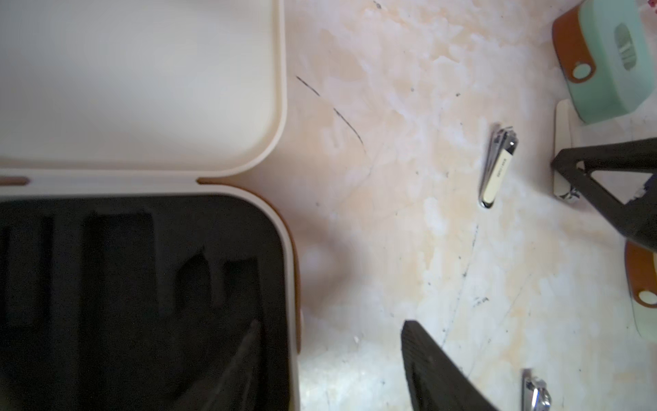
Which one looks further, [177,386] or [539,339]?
[539,339]

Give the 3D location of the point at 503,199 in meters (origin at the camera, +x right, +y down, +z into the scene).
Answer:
(0.127, -0.003, 0.171)

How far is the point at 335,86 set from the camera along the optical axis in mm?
123

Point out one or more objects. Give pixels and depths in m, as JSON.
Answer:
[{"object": "cream case", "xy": [142, 88], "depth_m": 0.090}]

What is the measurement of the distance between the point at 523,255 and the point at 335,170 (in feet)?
0.536

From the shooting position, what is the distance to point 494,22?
183mm

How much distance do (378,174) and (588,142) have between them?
9.95 inches

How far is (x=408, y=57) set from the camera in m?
0.145

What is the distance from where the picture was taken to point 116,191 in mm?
80

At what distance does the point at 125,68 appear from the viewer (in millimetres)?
88

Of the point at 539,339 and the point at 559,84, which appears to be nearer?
the point at 539,339

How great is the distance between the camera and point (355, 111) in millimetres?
127

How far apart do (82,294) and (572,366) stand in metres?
0.321

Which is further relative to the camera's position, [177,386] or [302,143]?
[302,143]

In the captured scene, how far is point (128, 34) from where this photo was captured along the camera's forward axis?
89mm

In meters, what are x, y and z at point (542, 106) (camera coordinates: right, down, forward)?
(0.184, -0.079, 0.201)

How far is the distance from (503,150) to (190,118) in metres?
0.191

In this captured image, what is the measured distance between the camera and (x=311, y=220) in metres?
0.112
